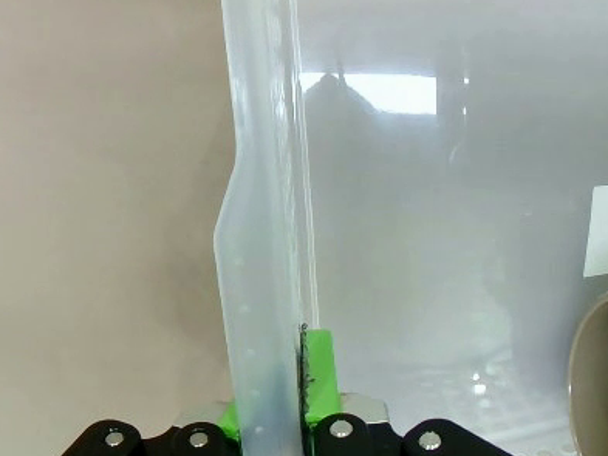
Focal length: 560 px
From this vantage point, how far off is the spot at pixel <294, 101>, in inches? Answer in JSON. Answer: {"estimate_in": 7.0}
In terms of distance to the camera, which is greater: the spot at pixel <599, 245> or the spot at pixel <542, 16>? Answer in JSON. Answer: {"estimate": "spot at pixel <599, 245>"}
how far away is the spot at pixel <325, 368> from the camera in this shot
Report lengths in inches. Answer in JSON. Answer: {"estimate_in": 5.4}
